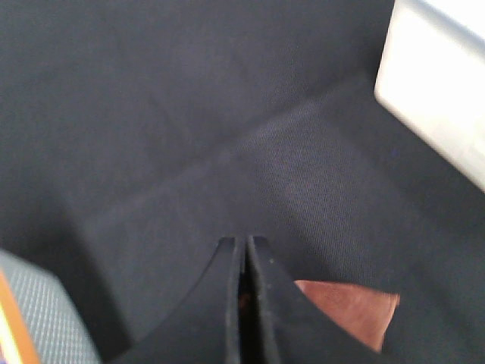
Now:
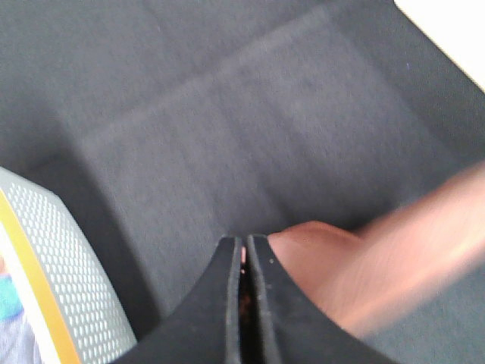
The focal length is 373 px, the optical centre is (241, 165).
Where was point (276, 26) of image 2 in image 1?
[271, 116]
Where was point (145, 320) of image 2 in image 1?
out of view
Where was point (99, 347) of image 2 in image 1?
out of view
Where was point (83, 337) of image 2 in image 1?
out of view
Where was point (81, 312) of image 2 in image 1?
out of view
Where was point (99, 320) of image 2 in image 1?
out of view
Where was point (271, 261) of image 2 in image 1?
on the gripper
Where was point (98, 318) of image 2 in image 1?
out of view
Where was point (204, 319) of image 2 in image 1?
on the gripper
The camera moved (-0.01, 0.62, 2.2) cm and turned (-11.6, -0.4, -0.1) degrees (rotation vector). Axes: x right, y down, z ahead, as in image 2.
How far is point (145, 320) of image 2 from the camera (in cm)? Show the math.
In image 1: out of view, so can't triangulate
Depth ≈ 45.0 cm
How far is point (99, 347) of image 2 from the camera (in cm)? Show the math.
In image 1: out of view, so can't triangulate
Depth ≈ 33.4 cm
